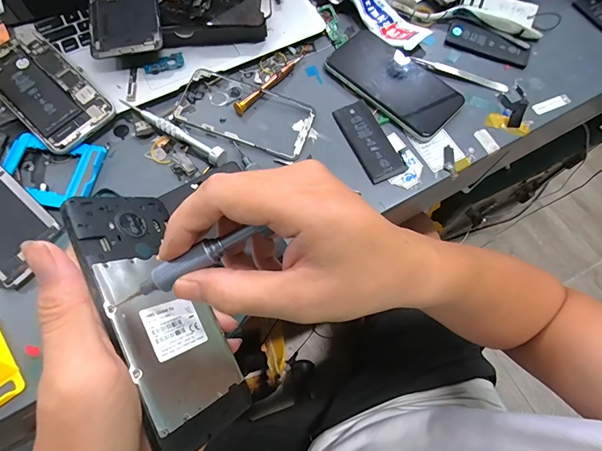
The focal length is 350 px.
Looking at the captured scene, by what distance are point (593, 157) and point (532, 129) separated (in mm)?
1081

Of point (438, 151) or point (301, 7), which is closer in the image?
point (438, 151)

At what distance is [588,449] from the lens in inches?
8.97

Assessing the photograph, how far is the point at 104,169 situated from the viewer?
13.57 inches

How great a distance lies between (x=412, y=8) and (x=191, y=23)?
262 millimetres

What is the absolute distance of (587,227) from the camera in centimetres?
110.1

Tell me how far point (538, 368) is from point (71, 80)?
54.1 centimetres

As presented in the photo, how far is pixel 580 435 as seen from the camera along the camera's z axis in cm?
23.4

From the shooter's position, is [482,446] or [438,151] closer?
[482,446]

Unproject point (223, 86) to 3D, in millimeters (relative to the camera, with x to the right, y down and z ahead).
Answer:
(-86, -155, 388)

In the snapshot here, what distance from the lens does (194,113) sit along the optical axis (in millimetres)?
374

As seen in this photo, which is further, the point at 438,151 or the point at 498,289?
the point at 438,151

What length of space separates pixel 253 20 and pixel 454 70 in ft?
0.758

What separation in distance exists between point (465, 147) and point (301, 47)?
0.219m

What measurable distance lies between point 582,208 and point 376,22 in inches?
42.73

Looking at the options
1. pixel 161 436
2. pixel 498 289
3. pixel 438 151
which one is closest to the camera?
pixel 161 436

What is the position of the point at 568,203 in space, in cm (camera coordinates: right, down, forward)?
(85.1, -6.9, 111.1)

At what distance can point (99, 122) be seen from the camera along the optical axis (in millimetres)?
353

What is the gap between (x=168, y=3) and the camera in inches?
15.31

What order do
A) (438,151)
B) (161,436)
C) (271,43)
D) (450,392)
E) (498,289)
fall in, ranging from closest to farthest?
(161,436) → (498,289) → (438,151) → (271,43) → (450,392)

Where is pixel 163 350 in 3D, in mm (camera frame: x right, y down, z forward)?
(-85, 77, 215)

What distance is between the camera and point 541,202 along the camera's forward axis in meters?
1.066

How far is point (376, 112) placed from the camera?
1.240 ft
